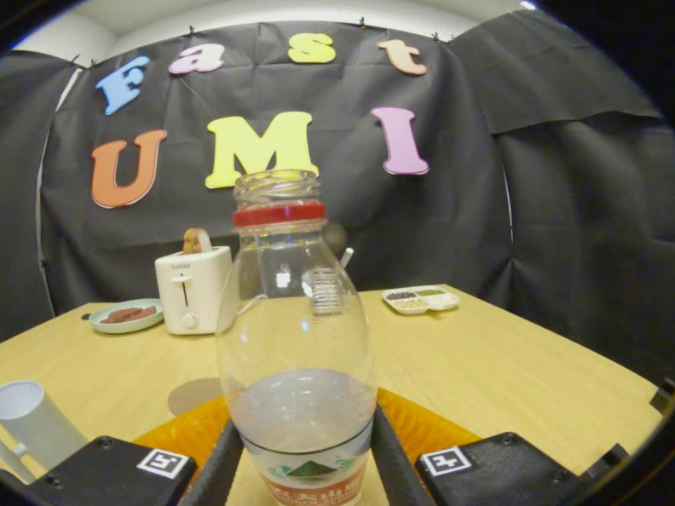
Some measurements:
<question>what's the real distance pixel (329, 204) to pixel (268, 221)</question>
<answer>~74.3 centimeters</answer>
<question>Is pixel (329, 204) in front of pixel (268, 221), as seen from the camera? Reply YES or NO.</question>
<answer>NO</answer>
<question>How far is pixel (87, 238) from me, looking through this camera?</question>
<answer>~71.9 centimeters</answer>
